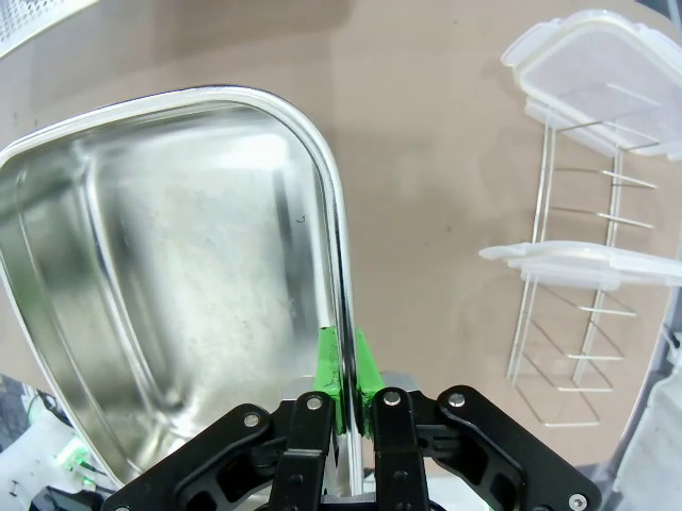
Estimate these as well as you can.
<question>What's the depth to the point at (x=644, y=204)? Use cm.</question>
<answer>33.4 cm</answer>
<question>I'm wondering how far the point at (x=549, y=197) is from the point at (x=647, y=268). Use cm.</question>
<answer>16.7 cm</answer>
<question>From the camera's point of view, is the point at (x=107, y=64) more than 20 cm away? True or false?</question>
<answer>true</answer>
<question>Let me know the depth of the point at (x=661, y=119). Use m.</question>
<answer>0.238 m</answer>
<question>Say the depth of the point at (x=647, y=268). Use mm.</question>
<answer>196 mm</answer>
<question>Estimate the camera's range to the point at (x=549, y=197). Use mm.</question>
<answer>347 mm</answer>
